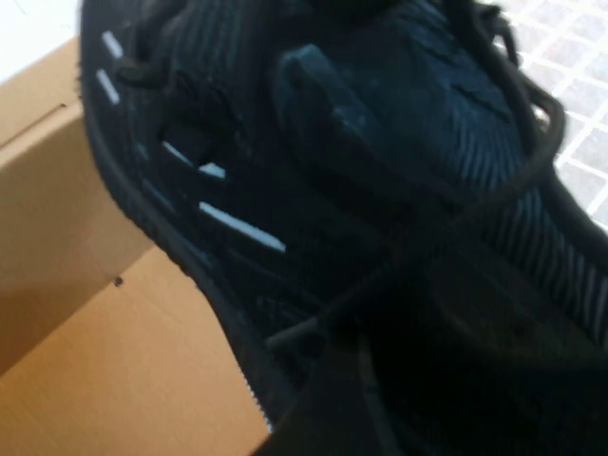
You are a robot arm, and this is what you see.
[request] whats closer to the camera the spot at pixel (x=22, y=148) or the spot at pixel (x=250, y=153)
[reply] spot at pixel (x=250, y=153)
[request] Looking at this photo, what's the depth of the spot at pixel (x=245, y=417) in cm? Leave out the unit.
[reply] 34.2
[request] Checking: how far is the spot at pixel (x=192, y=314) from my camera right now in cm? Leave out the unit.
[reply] 39.0
